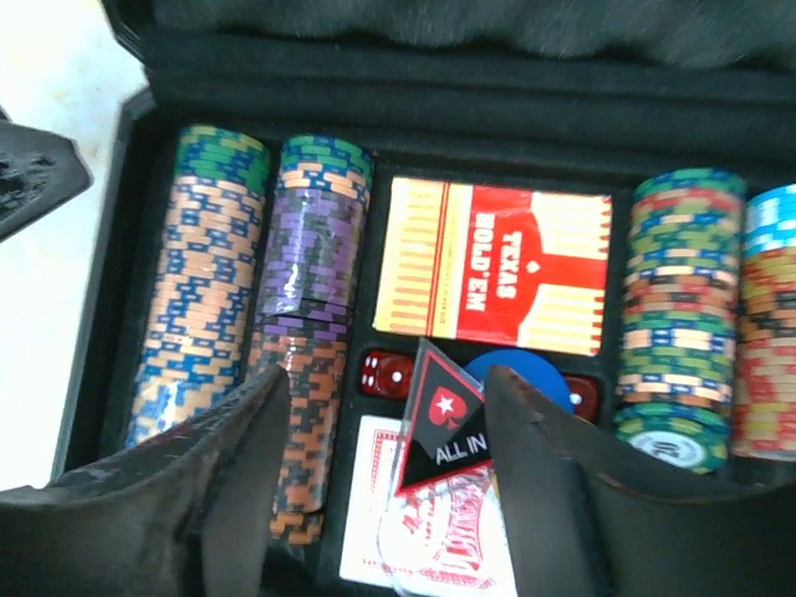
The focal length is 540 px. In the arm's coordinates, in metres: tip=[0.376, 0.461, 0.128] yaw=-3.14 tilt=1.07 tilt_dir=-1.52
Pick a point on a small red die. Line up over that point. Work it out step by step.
Small red die: pixel (387, 367)
Going straight down, the gripper lands at: (406, 386)
Gap right in the picture ≈ -0.008 m
Gap up in the picture ≈ 0.008 m
Picture right, in the arm's axes = (cos(yaw), sin(yaw)) = (cos(-3.14), sin(-3.14)) = (-1.000, -0.002)
Picture up, in the arm's axes = (-sin(yaw), cos(yaw)) = (0.002, -1.000)
Move = gap right · picture right + gap up · picture up = -0.008 · (-1.000, -0.002) + 0.008 · (0.002, -1.000) = (0.008, -0.008) m
New position = tip + move = (0.376, 0.461) + (0.008, -0.008) = (0.384, 0.453) m
Distance to move = √(0.008² + (-0.008)²) = 0.011 m
Lined up already (within 0.02 m)? 0.011 < 0.02, so yes
